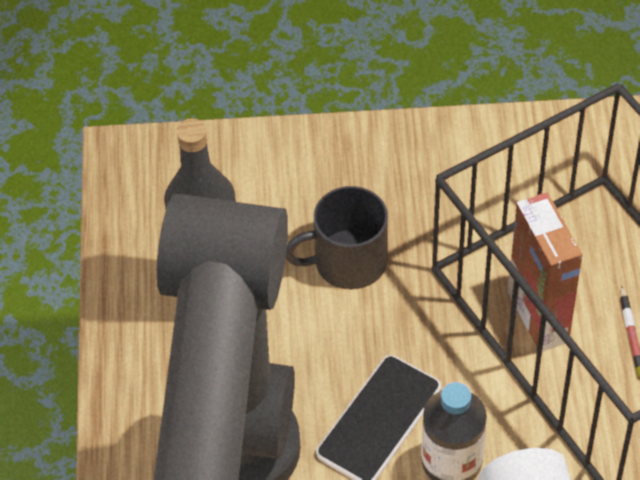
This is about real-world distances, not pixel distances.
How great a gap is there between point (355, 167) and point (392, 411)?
341 mm

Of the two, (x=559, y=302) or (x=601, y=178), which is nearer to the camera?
(x=559, y=302)

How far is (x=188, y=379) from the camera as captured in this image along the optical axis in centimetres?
174.7

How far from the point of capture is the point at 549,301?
2.11 meters

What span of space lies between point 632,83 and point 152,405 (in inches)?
62.83

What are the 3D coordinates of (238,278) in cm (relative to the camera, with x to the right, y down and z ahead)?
(-7.4, 3.5, 179.7)

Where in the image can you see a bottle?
(453, 434)

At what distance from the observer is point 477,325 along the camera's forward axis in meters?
2.21

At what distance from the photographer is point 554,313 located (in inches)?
84.14

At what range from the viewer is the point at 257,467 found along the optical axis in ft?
6.83

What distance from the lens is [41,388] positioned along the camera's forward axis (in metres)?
3.17

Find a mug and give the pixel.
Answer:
(347, 238)

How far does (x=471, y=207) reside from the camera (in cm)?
219.8

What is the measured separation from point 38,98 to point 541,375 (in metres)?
1.58

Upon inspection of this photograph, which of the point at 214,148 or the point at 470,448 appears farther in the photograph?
the point at 214,148

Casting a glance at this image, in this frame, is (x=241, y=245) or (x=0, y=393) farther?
(x=0, y=393)

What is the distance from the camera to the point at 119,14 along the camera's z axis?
3.63 metres

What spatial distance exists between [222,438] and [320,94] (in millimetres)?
1838

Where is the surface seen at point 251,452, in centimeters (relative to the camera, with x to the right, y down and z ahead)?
(-7.1, 21.9, 203.7)
